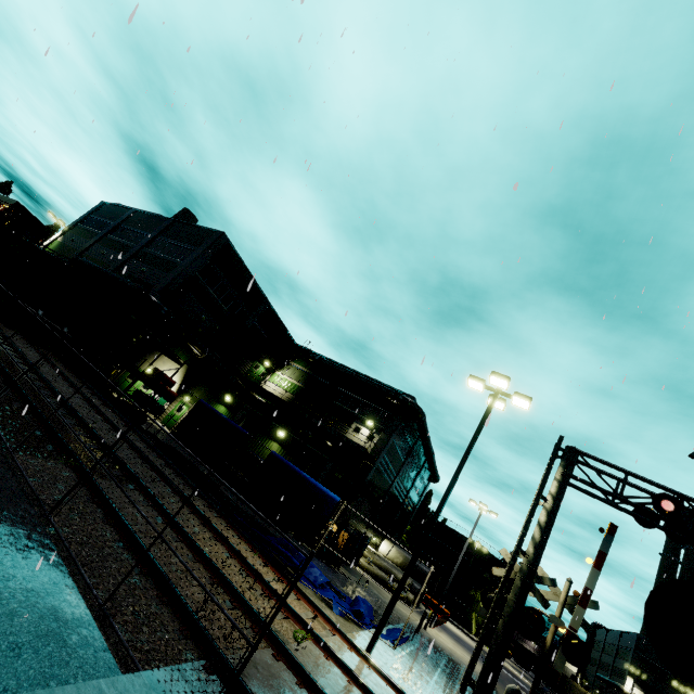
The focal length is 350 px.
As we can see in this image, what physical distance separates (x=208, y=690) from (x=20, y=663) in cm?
217

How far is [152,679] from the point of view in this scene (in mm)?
3957

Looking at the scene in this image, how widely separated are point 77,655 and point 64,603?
80 centimetres

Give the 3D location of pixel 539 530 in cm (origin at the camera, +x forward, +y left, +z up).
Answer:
(1102, -611, -583)

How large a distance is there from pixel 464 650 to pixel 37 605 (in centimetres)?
3519

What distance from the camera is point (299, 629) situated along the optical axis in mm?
7812

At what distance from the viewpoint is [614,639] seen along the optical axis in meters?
63.5

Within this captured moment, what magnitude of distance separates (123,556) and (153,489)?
17.8 ft

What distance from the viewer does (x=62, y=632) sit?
12.9ft

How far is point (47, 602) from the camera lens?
418 centimetres

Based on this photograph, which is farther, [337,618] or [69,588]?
[337,618]

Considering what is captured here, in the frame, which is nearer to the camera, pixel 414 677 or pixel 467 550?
pixel 414 677

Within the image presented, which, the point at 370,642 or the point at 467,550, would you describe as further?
the point at 467,550

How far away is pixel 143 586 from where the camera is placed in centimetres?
553

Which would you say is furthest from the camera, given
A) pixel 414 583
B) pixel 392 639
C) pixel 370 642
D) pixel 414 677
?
pixel 414 583

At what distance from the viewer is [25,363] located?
45.6 feet

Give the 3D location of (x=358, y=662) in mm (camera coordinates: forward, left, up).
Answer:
(9016, -296, -8184)

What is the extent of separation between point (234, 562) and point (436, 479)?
140ft

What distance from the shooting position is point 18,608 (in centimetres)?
388

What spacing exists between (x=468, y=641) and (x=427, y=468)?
1877 cm

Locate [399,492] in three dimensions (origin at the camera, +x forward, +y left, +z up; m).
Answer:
(40.81, -6.19, -17.15)

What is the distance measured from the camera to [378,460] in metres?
31.1

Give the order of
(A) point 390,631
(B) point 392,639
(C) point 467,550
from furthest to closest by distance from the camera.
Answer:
1. (C) point 467,550
2. (A) point 390,631
3. (B) point 392,639
